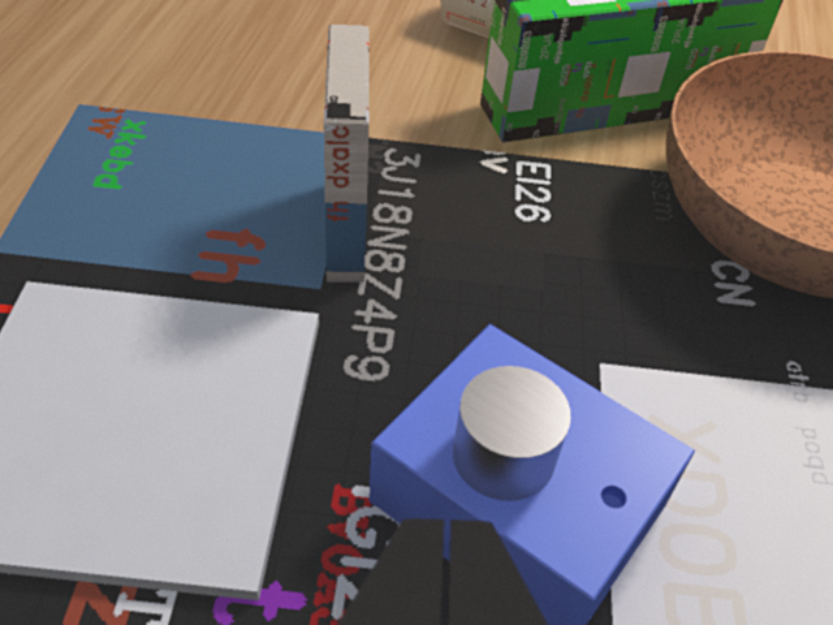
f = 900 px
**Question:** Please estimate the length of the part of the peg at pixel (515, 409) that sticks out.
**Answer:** around 1.9 centimetres

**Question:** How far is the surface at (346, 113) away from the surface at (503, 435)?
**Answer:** around 10.3 centimetres

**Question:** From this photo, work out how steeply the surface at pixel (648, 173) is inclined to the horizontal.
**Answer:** around 2 deg

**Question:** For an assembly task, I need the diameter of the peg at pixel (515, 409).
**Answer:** around 2.6 centimetres

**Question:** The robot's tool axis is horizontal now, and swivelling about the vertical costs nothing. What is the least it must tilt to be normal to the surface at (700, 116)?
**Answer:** around 29 deg

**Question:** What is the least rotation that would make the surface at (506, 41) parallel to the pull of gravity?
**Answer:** around 0 deg

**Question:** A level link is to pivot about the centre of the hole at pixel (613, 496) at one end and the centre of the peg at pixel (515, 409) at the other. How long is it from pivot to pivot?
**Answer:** around 2.8 centimetres

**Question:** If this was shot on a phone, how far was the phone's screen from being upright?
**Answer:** around 48 deg

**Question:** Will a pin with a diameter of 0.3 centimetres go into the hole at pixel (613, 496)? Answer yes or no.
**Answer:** yes

